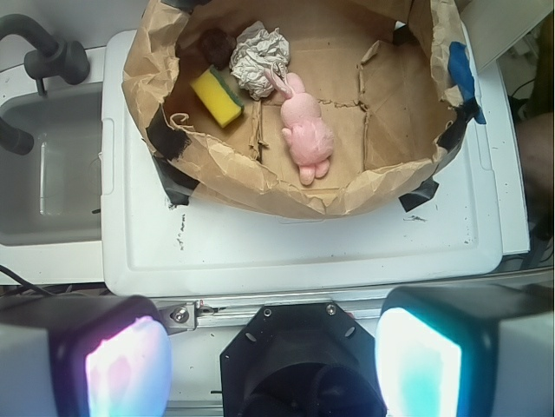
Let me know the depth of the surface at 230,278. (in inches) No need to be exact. 11 inches or so.
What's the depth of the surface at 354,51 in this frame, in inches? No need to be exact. Approximately 12 inches.
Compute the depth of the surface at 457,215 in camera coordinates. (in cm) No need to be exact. The depth is 28 centimeters.
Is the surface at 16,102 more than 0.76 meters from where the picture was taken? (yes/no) No.
